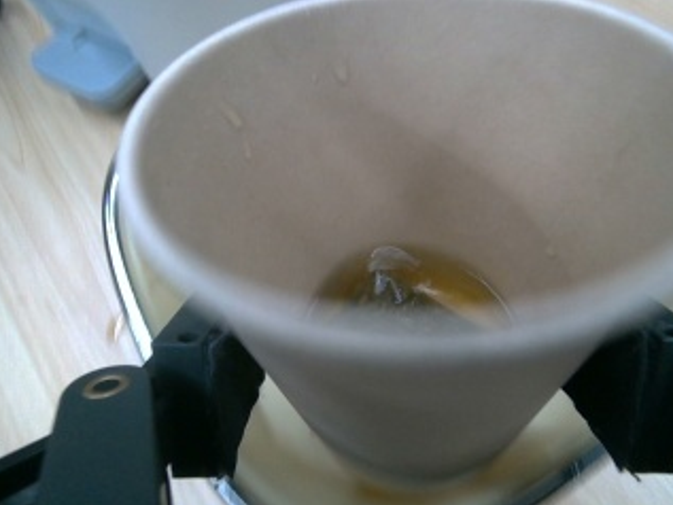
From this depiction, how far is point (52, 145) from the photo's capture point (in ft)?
1.00

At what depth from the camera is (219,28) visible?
0.27 m

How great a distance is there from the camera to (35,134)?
12.20 inches

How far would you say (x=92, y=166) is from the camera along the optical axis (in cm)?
29.5

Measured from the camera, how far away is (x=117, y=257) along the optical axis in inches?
4.69

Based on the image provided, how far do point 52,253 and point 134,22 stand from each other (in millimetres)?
137

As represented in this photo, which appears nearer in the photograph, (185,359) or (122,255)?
(185,359)

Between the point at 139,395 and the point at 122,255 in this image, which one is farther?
the point at 122,255

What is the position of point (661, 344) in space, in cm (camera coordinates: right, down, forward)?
(4.7, 1.3, 6.4)

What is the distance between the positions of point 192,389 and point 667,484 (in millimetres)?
229

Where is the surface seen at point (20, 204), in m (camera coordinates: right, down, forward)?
(-0.190, -0.029, 0.288)

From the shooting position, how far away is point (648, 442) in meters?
0.07

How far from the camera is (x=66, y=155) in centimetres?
30.1

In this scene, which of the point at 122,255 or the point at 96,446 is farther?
the point at 122,255

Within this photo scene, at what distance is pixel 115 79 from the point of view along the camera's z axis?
0.922 ft

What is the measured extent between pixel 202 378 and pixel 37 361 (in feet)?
0.74

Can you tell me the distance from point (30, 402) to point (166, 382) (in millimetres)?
219
